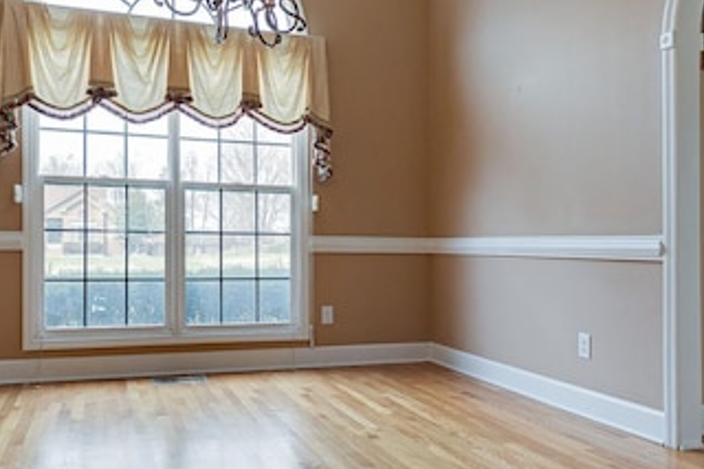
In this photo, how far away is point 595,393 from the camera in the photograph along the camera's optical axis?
3284mm

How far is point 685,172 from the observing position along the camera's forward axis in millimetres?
2913

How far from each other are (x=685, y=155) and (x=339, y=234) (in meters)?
2.35

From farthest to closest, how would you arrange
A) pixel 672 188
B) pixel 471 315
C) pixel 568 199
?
1. pixel 471 315
2. pixel 568 199
3. pixel 672 188

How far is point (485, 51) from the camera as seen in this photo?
14.1 feet

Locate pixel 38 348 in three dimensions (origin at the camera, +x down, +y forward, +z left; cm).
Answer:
(71, 392, 195)

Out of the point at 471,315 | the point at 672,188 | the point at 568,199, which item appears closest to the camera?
the point at 672,188

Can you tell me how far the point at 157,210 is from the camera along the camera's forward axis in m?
4.27

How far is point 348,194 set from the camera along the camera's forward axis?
15.4 feet

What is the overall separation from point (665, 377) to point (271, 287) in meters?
2.53

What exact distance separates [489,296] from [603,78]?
1.48 meters

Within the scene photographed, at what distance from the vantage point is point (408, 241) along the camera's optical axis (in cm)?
486

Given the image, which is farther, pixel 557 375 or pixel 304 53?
pixel 304 53

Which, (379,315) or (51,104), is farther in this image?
(379,315)

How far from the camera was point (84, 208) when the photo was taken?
4.09 meters

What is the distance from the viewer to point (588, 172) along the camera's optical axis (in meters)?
3.38

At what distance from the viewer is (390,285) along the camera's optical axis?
15.8 ft

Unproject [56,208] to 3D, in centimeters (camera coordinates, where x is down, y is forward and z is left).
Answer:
(-16, 402, 187)

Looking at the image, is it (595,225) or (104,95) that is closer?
(595,225)

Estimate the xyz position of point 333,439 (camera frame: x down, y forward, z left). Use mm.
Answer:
(905, 2851, 89)

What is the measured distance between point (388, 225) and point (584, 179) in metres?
1.69

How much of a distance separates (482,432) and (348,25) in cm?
300

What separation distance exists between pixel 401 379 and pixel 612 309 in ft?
4.74
